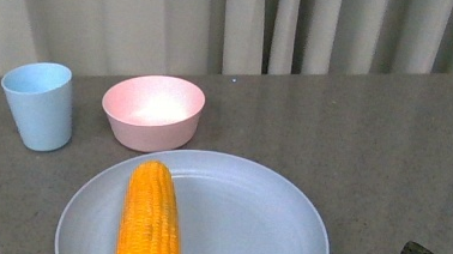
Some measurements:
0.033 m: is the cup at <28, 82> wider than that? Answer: Yes
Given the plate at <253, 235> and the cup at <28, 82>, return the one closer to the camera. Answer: The nearer one is the plate.
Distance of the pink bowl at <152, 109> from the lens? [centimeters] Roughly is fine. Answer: The camera is 60 cm from the pink bowl at <152, 109>.
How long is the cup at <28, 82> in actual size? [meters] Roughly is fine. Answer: Roughly 0.10 m at its longest.
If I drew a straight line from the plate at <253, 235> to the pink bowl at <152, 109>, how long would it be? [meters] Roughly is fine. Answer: Around 0.24 m, point to point.
